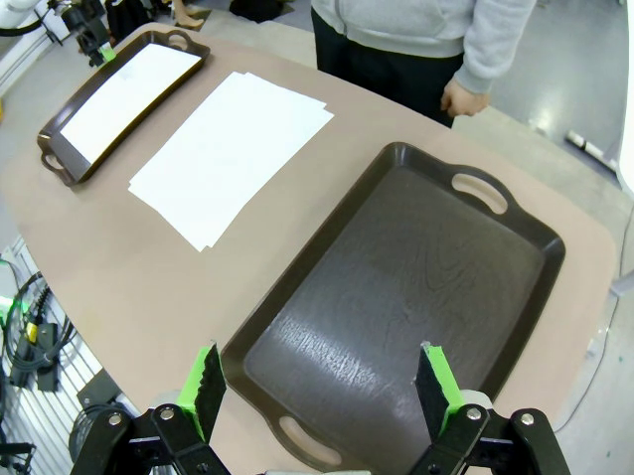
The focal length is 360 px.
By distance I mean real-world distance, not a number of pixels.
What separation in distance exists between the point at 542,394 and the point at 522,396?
2.9 centimetres

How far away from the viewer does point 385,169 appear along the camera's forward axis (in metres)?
0.48

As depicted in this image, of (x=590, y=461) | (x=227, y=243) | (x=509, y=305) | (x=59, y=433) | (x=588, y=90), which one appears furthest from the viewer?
(x=588, y=90)

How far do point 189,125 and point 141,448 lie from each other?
59.1cm

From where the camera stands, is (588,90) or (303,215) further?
(588,90)

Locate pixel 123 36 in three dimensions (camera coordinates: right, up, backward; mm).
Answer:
(-1563, 1642, -2282)

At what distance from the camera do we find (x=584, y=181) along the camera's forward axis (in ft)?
4.75

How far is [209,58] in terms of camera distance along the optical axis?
2.171 feet

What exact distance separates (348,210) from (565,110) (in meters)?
1.94

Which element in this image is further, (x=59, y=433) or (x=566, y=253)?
(x=59, y=433)

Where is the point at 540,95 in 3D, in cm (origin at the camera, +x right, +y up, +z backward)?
(127.8, 82.6, -166.9)

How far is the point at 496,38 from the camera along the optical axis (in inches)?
18.14

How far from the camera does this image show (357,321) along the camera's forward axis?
415 millimetres

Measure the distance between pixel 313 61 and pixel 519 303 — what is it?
185.2 cm

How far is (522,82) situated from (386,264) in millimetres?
1933

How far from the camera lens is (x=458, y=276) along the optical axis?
1.377 feet

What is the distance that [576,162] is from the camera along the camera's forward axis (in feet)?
4.89

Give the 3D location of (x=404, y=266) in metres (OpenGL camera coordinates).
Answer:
(0.109, -0.036, -0.434)

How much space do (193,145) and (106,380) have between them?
1.504 ft

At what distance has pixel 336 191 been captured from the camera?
493mm

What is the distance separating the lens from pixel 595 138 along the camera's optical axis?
1528mm

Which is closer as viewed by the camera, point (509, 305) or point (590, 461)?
point (509, 305)

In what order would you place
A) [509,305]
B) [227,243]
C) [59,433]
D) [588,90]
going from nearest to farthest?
[509,305], [227,243], [59,433], [588,90]
